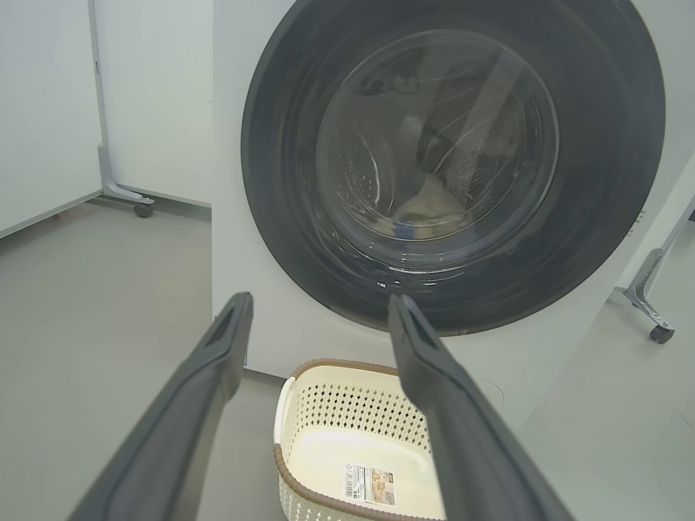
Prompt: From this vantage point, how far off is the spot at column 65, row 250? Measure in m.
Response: 0.941

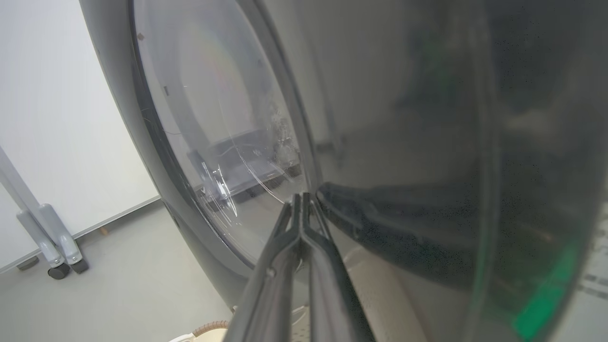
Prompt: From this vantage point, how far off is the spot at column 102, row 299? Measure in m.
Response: 0.666

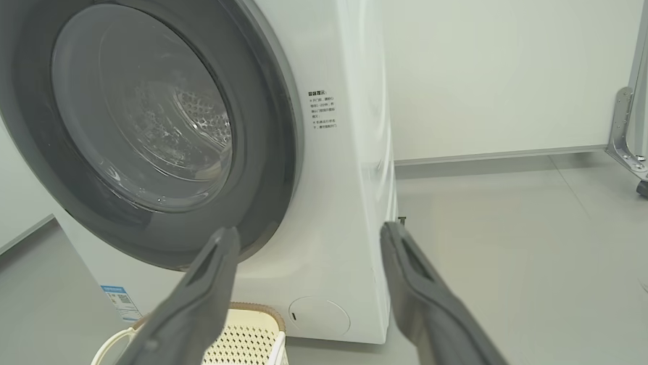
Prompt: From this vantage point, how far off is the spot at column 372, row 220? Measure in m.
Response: 0.517

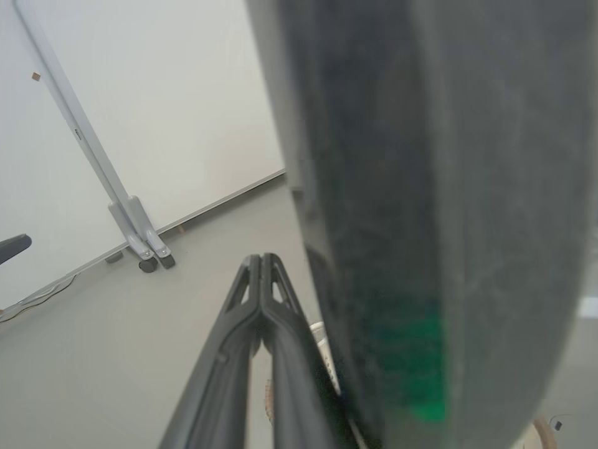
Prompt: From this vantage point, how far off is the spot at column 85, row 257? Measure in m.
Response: 1.044

